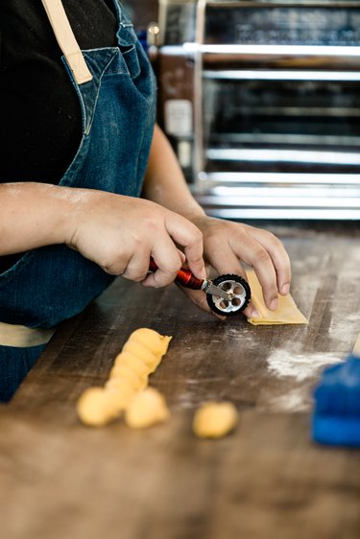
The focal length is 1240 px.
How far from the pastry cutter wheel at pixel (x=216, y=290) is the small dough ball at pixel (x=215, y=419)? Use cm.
Straight line: 25.4 cm.
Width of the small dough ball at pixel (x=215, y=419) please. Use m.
Just about 0.039 m.
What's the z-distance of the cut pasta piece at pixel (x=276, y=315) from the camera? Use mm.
The depth is 1294 mm.
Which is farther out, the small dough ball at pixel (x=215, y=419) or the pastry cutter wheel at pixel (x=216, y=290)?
Farther: the pastry cutter wheel
